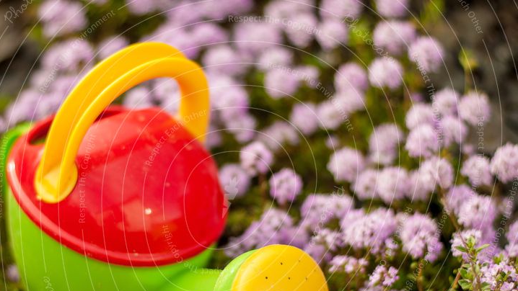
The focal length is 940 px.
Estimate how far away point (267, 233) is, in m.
0.512
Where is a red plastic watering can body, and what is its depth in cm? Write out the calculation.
Position in the image: (128, 190)
Edge pixels: (7, 173), (224, 203)
Size in pixels = √((224 − 7)² + (203 − 173)²) = 219 px
Actual size ≈ 10.3 cm
Depth = focal length × actual size ÷ size in pixels = 940 × 10.3 ÷ 219 = 44.2 cm
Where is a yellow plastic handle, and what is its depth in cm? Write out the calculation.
Position in the image: (102, 96)
Edge pixels: (34, 178), (186, 58)
Size in pixels = √((186 − 34)² + (178 − 58)²) = 194 px
Actual size ≈ 9.0 cm
Depth = focal length × actual size ÷ size in pixels = 940 × 9.0 ÷ 194 = 43.6 cm
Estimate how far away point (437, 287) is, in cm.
47.7
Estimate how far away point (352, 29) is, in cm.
58.7
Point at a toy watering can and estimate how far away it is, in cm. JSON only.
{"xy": [148, 215], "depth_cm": 44.0}
